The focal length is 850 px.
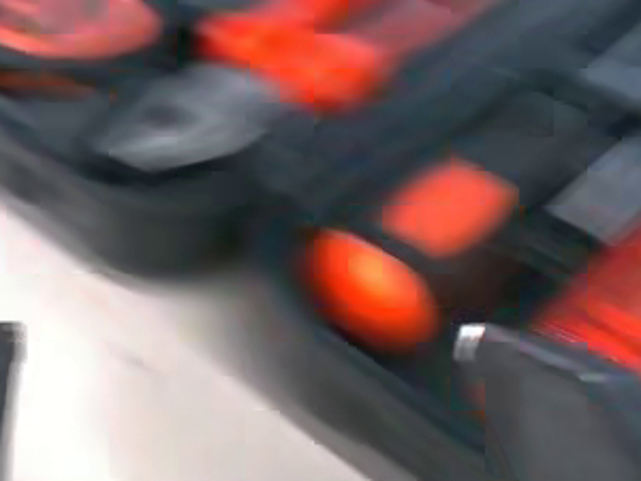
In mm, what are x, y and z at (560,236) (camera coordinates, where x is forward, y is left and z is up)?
(182, -48, 0)

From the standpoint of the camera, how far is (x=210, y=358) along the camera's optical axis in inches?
6.64

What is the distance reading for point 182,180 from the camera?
0.176 metres

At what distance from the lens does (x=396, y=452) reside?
0.475 feet

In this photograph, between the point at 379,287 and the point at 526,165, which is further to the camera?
the point at 526,165

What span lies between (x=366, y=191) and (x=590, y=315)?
48 millimetres

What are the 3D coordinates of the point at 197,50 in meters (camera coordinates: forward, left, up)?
(0.213, 0.031, 0.047)

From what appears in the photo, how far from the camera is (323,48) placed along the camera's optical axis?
21.2cm

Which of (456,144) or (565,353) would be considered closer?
(565,353)

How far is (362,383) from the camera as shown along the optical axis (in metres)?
0.143

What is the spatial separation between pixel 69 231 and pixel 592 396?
0.431 feet

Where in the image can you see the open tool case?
[199,223]

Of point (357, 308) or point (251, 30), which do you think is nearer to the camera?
point (357, 308)

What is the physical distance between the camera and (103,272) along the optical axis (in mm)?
183

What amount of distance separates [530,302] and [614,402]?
9.8 cm

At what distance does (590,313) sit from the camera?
0.168m

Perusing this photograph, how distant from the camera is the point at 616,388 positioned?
8.3cm

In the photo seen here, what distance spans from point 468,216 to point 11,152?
9.7 cm
